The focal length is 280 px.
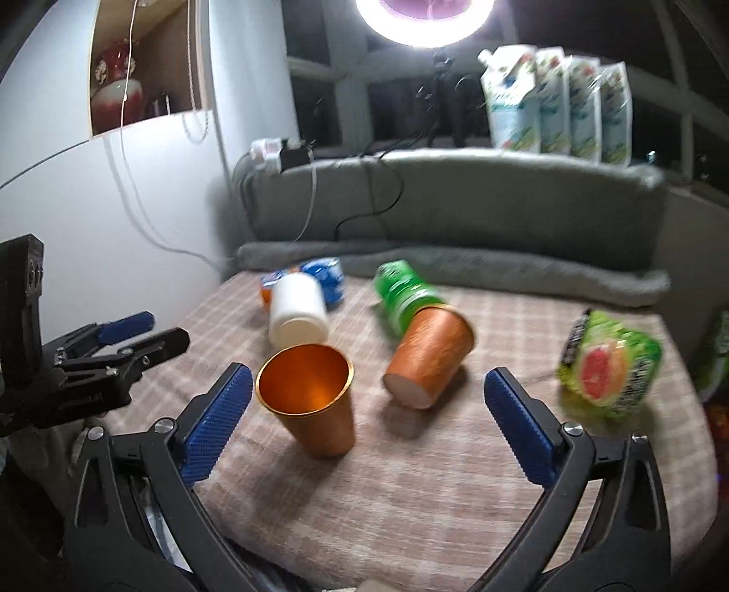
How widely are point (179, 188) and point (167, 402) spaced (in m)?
0.423

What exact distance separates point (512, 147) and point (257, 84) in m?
0.650

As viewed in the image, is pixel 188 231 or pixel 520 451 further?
pixel 188 231

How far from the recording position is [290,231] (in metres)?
0.562

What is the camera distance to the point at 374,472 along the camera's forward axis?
7.46 inches

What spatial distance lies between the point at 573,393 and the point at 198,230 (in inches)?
27.28

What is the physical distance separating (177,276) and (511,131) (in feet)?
2.312

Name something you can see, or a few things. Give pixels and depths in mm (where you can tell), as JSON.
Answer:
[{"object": "green can", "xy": [403, 292], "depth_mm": 313}, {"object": "green grapefruit-print packet", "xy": [608, 364]}]

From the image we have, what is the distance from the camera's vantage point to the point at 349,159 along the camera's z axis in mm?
446

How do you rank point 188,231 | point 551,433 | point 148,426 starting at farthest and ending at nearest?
point 188,231 → point 148,426 → point 551,433

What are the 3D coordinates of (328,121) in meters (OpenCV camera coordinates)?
(-0.158, -0.703, 1.029)

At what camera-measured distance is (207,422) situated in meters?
0.071

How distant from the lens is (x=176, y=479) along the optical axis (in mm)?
43

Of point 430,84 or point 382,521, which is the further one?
point 430,84

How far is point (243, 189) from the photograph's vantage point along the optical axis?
0.548m

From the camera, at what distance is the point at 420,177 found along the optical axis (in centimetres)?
40.2

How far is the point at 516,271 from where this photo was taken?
36.5cm

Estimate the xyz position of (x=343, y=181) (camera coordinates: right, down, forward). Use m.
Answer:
(-0.039, -0.184, 0.457)
